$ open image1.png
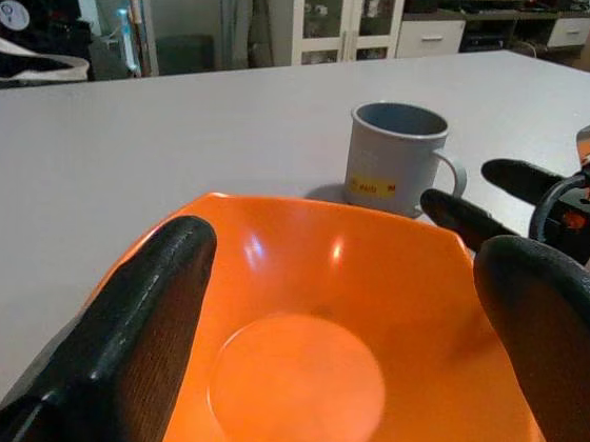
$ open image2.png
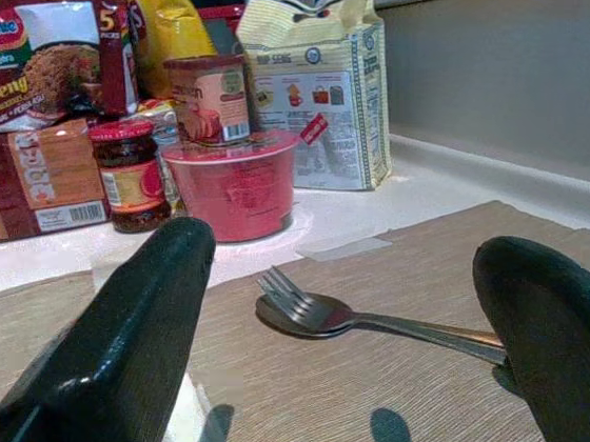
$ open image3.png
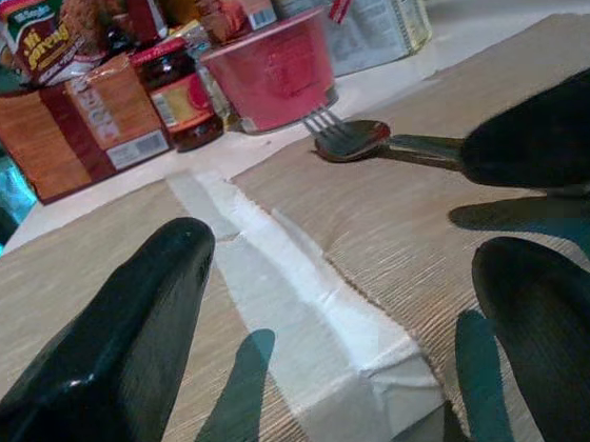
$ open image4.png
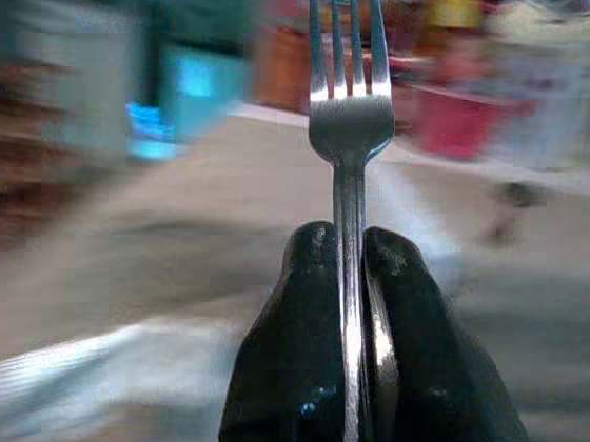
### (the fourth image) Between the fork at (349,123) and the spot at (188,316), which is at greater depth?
The spot at (188,316)

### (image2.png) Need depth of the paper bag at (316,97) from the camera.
Approximately 0.454 m

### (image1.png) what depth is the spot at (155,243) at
Approximately 0.083 m

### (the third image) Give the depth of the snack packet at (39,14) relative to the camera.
Approximately 0.433 m

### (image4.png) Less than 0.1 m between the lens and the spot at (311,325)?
Yes

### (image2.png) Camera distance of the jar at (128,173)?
Approximately 0.423 m

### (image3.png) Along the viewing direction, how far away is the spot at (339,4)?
Approximately 0.456 m

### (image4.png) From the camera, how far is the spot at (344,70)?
Approximately 0.128 m

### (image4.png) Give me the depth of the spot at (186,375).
Approximately 0.293 m

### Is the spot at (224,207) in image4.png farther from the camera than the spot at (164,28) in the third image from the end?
No

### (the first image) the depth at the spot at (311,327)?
Approximately 0.246 m

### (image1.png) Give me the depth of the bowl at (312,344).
Approximately 0.237 m

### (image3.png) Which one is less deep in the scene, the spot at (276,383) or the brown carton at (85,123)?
The spot at (276,383)

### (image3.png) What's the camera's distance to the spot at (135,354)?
Approximately 0.063 m

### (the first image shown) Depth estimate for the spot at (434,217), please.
Approximately 0.293 m

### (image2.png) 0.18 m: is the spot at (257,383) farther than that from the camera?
Yes

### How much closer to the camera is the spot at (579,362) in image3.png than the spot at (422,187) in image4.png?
0.340 m

